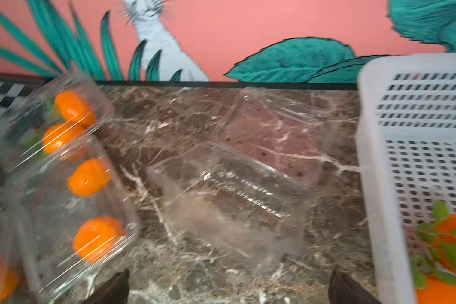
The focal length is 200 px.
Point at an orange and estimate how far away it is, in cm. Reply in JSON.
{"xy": [100, 232], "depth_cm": 26.3}
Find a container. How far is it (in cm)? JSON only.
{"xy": [54, 214], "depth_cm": 33.1}
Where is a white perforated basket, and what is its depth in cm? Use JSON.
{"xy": [438, 142], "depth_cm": 30.6}
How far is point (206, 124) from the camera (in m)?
0.370
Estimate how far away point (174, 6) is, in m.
0.318
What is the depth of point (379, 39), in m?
0.313
